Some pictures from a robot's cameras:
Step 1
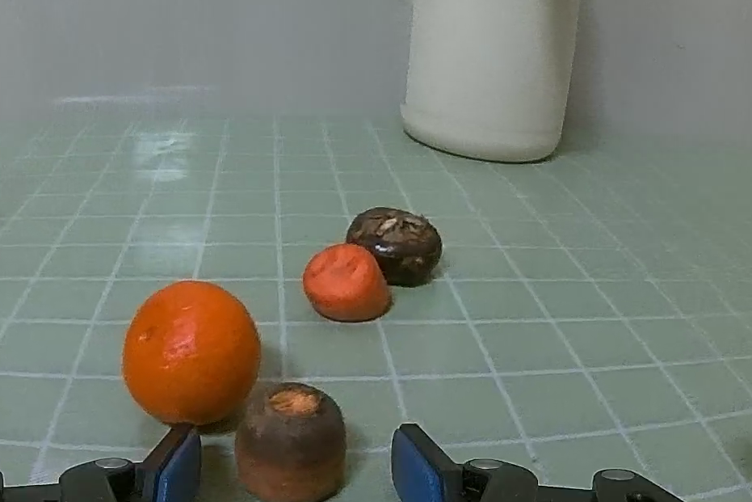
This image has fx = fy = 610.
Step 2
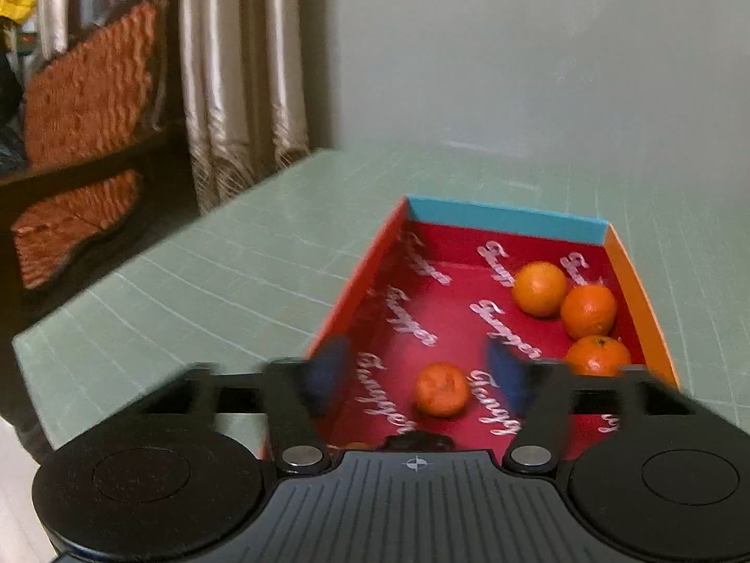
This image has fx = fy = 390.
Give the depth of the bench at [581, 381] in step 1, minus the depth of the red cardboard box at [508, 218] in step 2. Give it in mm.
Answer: -94
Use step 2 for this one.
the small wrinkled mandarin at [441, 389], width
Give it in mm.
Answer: 28
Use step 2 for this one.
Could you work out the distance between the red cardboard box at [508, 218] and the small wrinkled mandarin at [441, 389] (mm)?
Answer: 152
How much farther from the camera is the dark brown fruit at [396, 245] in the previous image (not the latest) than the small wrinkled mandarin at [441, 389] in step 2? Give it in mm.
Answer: 57
